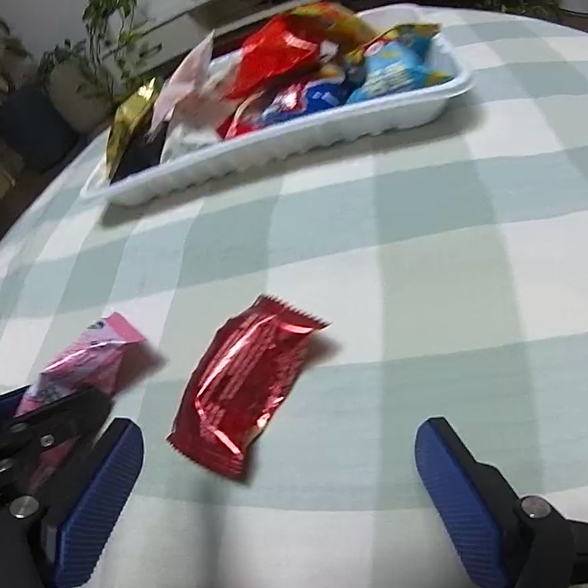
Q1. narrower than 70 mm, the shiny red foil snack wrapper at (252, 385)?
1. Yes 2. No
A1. 1.

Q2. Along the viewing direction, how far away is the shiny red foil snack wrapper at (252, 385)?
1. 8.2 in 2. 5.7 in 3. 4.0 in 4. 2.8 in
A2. 2.

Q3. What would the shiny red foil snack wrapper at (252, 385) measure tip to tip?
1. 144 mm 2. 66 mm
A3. 2.

